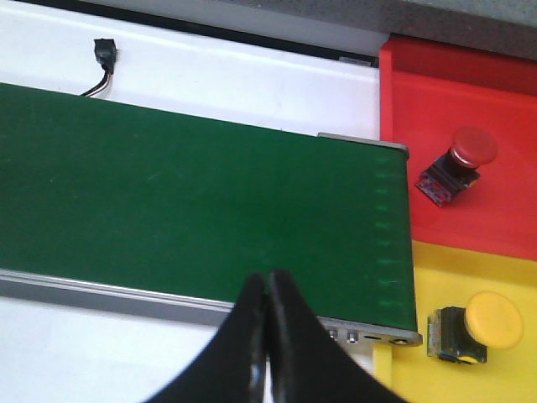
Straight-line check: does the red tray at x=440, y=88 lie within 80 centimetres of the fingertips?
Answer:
yes
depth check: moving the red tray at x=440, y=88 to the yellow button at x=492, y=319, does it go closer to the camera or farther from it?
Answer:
closer
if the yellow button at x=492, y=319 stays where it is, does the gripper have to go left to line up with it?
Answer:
no
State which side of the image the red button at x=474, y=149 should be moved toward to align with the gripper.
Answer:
left
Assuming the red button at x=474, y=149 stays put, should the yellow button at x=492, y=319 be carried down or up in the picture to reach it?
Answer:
up
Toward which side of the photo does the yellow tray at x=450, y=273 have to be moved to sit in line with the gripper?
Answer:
left
